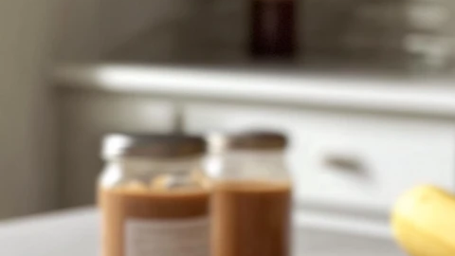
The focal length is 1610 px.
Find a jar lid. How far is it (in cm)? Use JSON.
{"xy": [152, 145], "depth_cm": 90.0}
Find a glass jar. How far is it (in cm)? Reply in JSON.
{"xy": [154, 220], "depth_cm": 89.9}
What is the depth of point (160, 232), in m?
0.90
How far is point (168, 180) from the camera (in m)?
0.91
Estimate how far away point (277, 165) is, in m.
0.98
